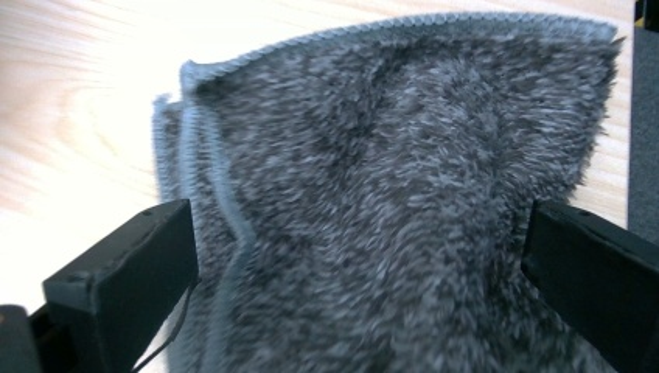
Depth reading at the cloth at (389, 156), in millimeters? Maybe 105mm.
How far is point (505, 247) to the cloth at (389, 156), in millimeters? approx 41mm
Compared to point (505, 247), how much farther from the lens is point (518, 52), in millimeters? About 23mm further away.
Point (31, 38) is how far from the camera, in millimeters? I'd estimate 153mm.
what is distance between point (549, 193) and point (546, 219)
(in millimeters) Close to 34mm.
